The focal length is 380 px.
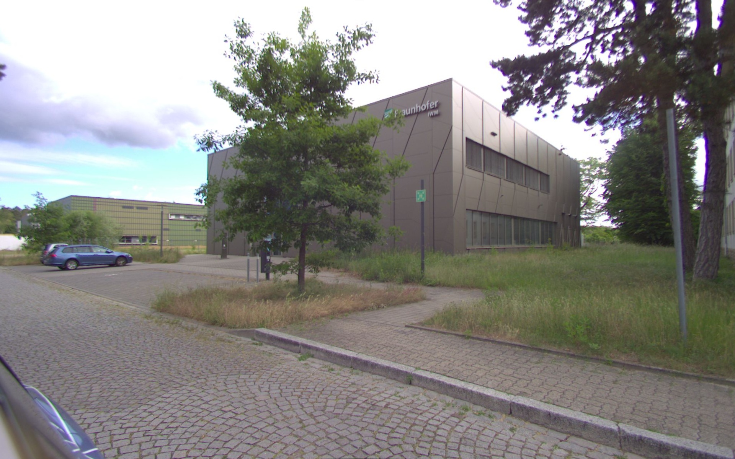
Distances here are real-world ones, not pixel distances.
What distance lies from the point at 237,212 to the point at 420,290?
5.97 meters

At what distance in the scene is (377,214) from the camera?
877 centimetres

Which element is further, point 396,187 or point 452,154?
point 452,154

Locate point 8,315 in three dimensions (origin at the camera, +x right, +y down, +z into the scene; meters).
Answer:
(-7.74, 1.86, 8.36)

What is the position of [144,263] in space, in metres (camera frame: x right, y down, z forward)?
(-16.43, 2.62, 28.93)

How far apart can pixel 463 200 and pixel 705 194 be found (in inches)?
464

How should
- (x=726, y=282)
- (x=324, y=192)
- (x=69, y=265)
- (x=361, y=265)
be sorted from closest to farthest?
(x=324, y=192) → (x=726, y=282) → (x=361, y=265) → (x=69, y=265)

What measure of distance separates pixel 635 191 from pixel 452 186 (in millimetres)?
32868

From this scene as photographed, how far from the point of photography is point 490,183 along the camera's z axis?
79.7ft

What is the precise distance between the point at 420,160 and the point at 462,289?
11470 mm

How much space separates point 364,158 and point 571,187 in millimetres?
37472

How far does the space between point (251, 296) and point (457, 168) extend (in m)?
14.1

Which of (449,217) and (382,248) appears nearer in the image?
(382,248)

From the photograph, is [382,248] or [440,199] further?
[440,199]

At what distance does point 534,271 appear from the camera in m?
15.6

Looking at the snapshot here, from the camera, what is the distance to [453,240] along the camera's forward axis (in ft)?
66.9

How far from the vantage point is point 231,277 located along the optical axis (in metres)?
17.5

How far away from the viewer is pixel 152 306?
380 inches

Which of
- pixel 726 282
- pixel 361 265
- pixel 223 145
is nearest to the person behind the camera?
pixel 223 145

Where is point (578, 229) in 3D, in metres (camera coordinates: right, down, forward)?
(23.71, 0.16, 41.85)

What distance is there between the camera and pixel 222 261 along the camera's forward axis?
2959 cm

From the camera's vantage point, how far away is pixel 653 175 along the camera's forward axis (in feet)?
140

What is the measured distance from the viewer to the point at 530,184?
1202 inches
